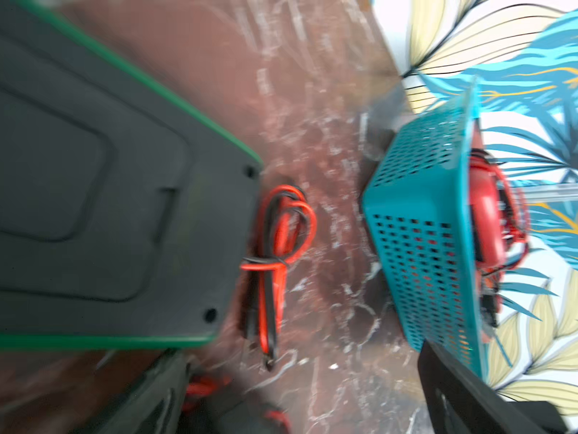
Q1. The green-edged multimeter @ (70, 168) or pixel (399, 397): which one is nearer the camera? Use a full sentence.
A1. Of the green-edged multimeter @ (70, 168) and pixel (399, 397), the lower depth value goes to the green-edged multimeter @ (70, 168).

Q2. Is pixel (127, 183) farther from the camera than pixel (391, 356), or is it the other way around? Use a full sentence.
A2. Checking pixel (127, 183) against pixel (391, 356), the farther from the camera turns out to be pixel (391, 356).

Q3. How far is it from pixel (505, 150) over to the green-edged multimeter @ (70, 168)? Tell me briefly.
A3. Straight-line distance, pixel (505, 150) to the green-edged multimeter @ (70, 168): 77.4 centimetres.

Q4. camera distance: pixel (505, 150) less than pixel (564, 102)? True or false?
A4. False

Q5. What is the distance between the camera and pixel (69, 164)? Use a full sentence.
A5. In this image, the depth of pixel (69, 164) is roughly 6.8 centimetres.

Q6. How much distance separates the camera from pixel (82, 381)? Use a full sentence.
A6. The camera is separated from pixel (82, 381) by 9.8 centimetres.

